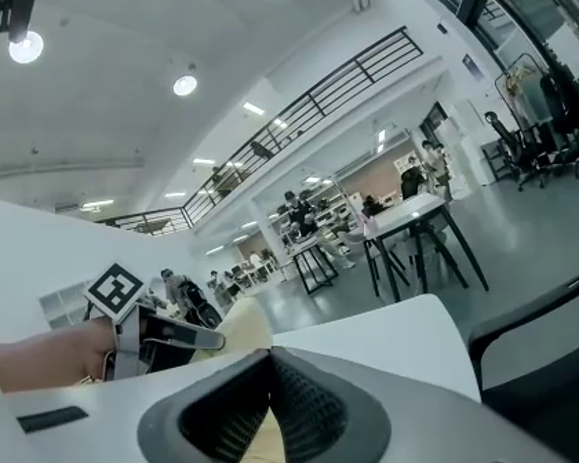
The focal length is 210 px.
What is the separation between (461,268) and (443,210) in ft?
2.803

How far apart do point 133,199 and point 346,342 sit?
32.596 ft

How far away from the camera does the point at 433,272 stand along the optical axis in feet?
6.345

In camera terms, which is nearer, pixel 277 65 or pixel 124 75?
pixel 124 75

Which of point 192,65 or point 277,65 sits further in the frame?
point 277,65

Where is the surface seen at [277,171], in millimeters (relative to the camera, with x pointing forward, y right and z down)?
(4942, -271, -1448)

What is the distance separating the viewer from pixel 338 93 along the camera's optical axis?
4.283m

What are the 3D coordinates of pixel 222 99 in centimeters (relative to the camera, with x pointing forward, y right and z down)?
(526.0, -183.3, -378.6)

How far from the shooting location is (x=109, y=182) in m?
5.966

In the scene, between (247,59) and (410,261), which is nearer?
(410,261)

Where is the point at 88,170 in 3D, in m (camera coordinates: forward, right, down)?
(4.882, -6.353, -2.089)

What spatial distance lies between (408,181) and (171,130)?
6.431m

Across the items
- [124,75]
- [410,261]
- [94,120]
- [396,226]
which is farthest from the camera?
[94,120]

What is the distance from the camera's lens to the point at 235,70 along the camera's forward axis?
4.536m

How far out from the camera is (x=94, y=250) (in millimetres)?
2473

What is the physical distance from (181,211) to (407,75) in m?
7.137

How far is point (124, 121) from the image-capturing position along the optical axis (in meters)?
4.441

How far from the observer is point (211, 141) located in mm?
7266

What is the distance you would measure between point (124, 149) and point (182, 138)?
1913 millimetres

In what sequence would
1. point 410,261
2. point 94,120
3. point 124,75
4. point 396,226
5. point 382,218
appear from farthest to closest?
point 94,120 > point 124,75 > point 410,261 > point 382,218 > point 396,226

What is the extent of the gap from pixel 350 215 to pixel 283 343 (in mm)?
4299

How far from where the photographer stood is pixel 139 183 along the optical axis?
23.015ft

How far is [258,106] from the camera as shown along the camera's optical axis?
670.2 centimetres
